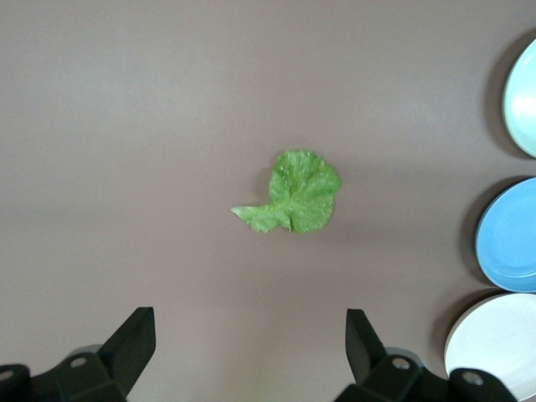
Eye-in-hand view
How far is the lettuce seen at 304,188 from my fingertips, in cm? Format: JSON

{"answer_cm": 35.2}

